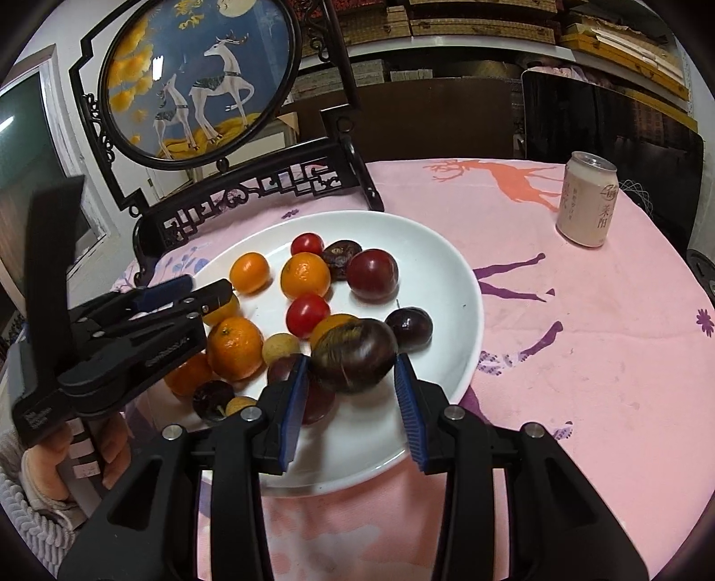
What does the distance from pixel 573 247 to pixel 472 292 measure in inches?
6.56

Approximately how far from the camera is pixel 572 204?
0.652ft

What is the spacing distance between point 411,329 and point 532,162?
43.7cm

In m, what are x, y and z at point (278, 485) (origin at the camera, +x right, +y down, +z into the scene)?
(-0.035, 0.089, 0.100)

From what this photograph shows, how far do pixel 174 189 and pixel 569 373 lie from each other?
158.2 centimetres

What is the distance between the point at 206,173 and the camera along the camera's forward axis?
45.30 inches

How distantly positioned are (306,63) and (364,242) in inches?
40.59

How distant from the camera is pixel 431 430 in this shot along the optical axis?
72 millimetres

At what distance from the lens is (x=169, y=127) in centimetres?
26.3

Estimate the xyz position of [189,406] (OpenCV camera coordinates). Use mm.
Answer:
(-117, 82, 158)

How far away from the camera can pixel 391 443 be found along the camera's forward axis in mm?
115

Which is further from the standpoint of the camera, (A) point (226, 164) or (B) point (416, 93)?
(B) point (416, 93)

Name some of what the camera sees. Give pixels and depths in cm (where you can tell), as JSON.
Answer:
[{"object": "pink cloth", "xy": [603, 358]}, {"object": "drink can", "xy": [588, 201]}, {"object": "dark brown chestnut-like fruit", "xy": [353, 355], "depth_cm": 11.1}, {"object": "white plate", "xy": [452, 273], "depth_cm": 18.9}]

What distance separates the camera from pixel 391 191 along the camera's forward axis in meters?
0.362

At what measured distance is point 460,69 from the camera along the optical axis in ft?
2.322

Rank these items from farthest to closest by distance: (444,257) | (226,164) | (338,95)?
(338,95)
(226,164)
(444,257)

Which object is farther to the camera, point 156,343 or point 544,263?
point 544,263

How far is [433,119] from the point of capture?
0.812 metres
